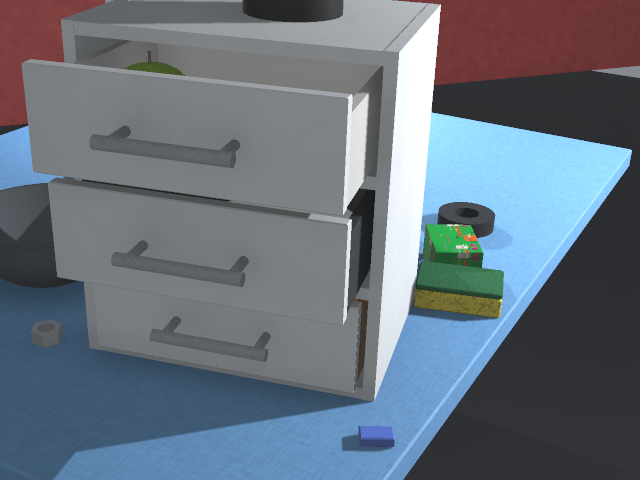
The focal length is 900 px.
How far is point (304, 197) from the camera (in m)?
0.64
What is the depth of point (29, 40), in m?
3.85
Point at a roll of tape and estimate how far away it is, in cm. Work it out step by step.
Position in the image: (468, 216)
Edges: (440, 207), (493, 226)
Apparent size = sqrt((493 - 440)^2 + (226 - 207)^2) = 56 px
Real size: about 7.3 cm
Depth = focal length * real size / apparent size = 900 * 7.3 / 56 = 117.3 cm
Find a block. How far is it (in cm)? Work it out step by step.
Position in the image: (376, 436)
Edges: (359, 436), (393, 436)
Apparent size = 393 - 359 = 34 px
Real size: about 2.8 cm
Depth = focal length * real size / apparent size = 900 * 2.8 / 34 = 74.1 cm
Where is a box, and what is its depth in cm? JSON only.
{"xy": [452, 245], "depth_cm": 100.2}
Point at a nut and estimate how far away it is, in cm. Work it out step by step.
Position in the image: (46, 333)
Edges: (32, 335), (61, 331)
Apparent size = sqrt((61 - 32)^2 + (335 - 331)^2) = 29 px
Real size: about 2.7 cm
Depth = focal length * real size / apparent size = 900 * 2.7 / 29 = 83.8 cm
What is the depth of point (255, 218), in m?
0.68
